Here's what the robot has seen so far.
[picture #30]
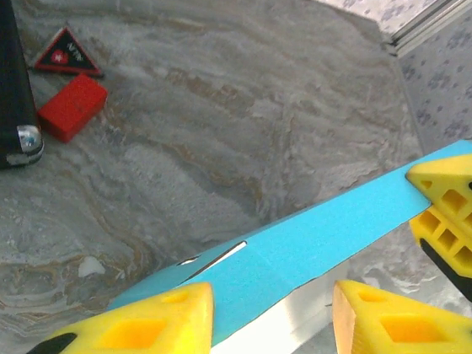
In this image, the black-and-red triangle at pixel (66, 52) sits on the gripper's left.
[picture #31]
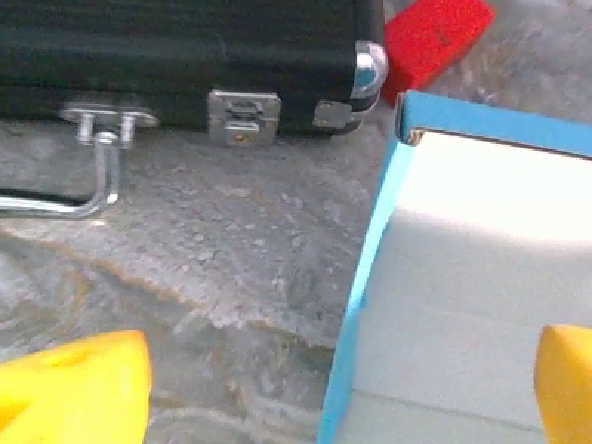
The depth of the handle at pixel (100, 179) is 22.2cm.
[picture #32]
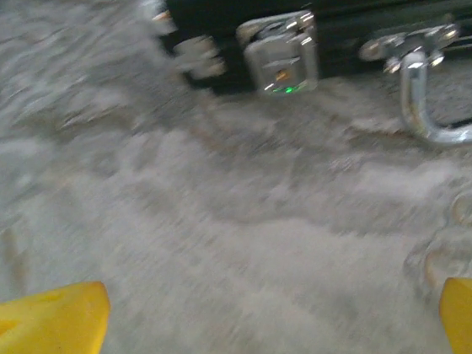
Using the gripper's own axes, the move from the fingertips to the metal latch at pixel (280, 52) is 0.3cm right, 5.9cm up and 6.9cm forward.
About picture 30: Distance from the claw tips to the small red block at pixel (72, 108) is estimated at 29.6cm.
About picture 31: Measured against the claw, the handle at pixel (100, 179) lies left.
